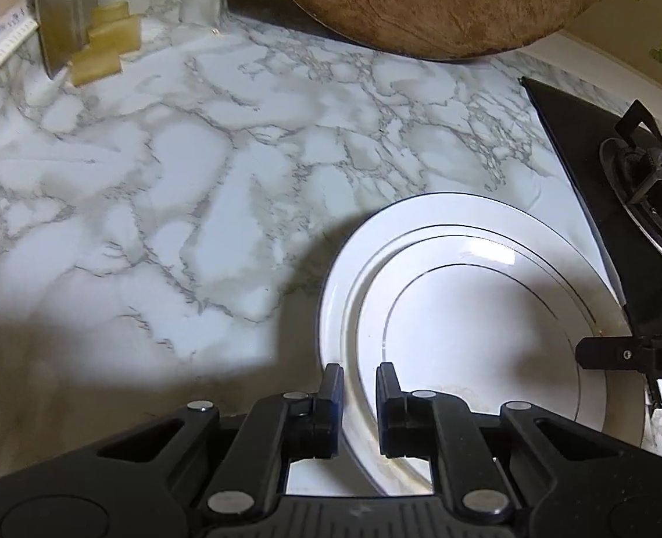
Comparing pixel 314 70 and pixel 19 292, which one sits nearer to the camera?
pixel 19 292

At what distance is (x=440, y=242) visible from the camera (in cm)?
23.5

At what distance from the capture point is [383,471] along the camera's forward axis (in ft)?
0.482

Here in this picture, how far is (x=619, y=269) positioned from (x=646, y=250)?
0.205 ft

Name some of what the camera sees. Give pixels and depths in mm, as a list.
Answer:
- marble counter [132, 209]: 237 mm

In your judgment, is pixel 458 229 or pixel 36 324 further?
pixel 458 229

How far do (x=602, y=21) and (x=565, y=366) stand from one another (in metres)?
0.533

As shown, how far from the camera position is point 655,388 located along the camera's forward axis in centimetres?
24.3

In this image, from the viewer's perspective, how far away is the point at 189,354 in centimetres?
20.0

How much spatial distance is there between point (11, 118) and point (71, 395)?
22.2 centimetres

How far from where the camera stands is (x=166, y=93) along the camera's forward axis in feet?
0.987

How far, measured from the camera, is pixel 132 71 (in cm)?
30.7

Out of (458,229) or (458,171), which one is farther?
(458,171)

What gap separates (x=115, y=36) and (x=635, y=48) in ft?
2.237

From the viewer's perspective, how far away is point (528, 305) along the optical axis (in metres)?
0.236

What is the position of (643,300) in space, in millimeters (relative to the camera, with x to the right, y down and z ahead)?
(254, 26, 289)

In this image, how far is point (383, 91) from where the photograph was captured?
0.363 m

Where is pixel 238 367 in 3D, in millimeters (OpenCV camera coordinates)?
(-45, 47, 203)
